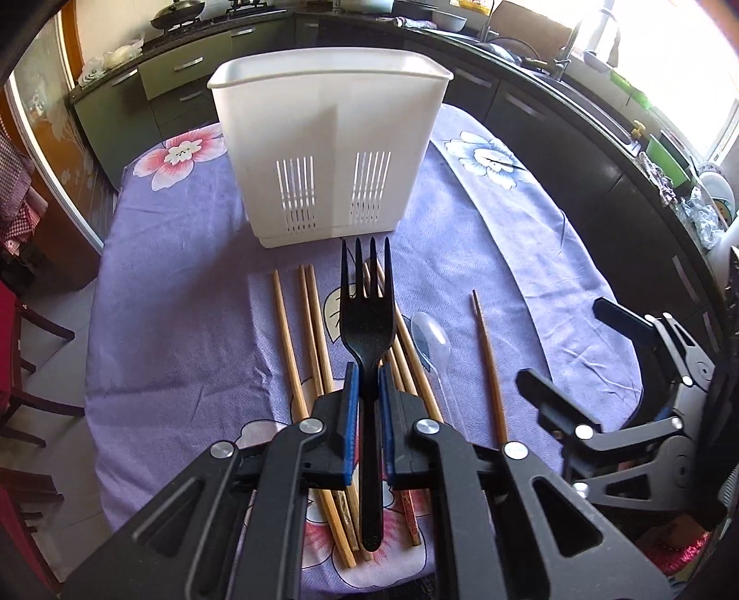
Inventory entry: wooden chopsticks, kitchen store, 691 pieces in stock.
what is distance between the black fork at (368, 323) and the white caddy at (329, 143)
Give it in cm.
Approximately 11.6 centimeters.

distance camera the black fork at (368, 323)
Give it in cm.
13.0 centimeters or so.

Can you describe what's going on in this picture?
A gripper is holding a black fork above a table covered with a purple floral cloth. Several wooden chopsticks and a clear spoon lie on the cloth, with a white slotted container at the far end. Kitchen counters, a sink and a bright window are in the background.

Depth to the white caddy at (329, 143), please. Give it in cm.
The depth is 15.9 centimeters.

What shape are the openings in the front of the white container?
Narrow vertical slots

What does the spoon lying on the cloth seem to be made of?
It seems to be made of clear plastic.

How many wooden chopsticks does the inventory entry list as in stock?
The entry lists 691 pieces in stock.

The spot at pixel (349, 72) or the spot at pixel (279, 380): which one is nearer the camera?
Pretty sure it's the spot at pixel (349, 72).

